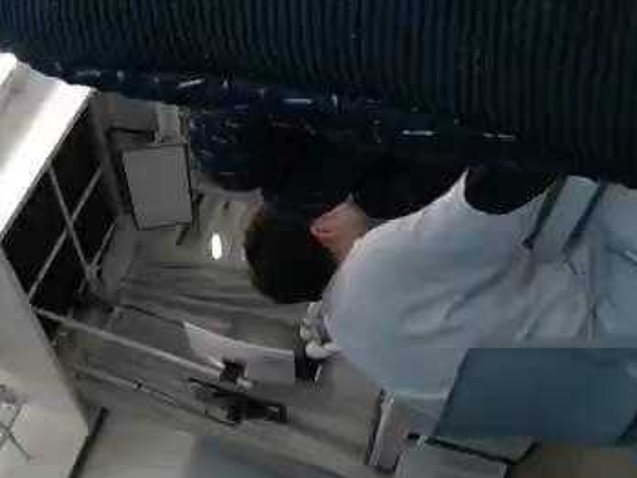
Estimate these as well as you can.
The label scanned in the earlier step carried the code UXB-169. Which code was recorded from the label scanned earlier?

The code UXB-169.

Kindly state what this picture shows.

The picture shows a sideways indoor view of a person with dark hair and light-coloured clothing, beside pale surfaces and thin bars.

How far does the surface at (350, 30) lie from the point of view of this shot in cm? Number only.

7.6

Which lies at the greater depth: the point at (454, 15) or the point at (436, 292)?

point at (436, 292)

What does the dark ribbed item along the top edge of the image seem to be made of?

It seems to be made of fabric.

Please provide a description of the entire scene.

The view is turned on its side and shows a dark-haired person in a pale top, facing away from the camera, with a flat white item and a dark object near the hands. Dark ribbed and patterned material fills the top of the image. Pale surfaces, thin bars and a light-coloured panel with a dark edge appear on the left.

